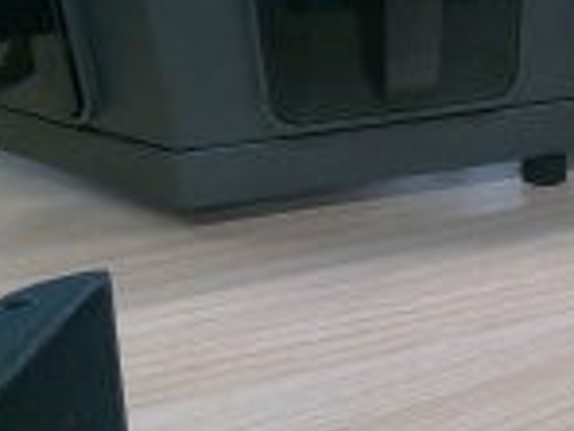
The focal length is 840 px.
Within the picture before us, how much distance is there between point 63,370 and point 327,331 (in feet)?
0.41

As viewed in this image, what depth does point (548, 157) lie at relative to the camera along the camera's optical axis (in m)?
0.26

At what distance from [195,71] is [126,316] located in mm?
67

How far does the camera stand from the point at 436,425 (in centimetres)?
17.4

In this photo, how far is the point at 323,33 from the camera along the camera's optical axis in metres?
0.23

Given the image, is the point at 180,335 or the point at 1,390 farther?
the point at 180,335

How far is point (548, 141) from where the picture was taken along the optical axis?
10.03 inches

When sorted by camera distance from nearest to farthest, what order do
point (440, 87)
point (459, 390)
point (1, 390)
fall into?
point (1, 390), point (459, 390), point (440, 87)

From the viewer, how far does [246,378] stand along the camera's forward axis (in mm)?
195

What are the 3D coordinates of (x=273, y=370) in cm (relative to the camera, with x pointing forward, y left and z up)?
(19.6, 0.3, -3.6)

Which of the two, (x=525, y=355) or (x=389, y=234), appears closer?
(x=525, y=355)

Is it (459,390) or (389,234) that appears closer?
(459,390)

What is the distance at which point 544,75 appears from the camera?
0.24 meters

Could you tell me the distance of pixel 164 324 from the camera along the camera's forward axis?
0.22m

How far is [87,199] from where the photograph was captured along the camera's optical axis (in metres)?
0.28

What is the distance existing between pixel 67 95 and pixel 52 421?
18.0 centimetres

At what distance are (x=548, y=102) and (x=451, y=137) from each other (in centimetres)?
3.2

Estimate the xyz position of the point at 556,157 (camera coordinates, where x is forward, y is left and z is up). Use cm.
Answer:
(25.7, -8.5, 1.8)

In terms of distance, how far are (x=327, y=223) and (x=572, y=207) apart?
0.07 metres

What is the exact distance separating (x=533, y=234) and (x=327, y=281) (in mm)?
61

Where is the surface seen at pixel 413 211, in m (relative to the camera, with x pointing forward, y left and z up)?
(0.253, -0.038, 0.001)

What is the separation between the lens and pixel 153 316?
221 mm

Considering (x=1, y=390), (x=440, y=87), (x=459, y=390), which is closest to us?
(x=1, y=390)
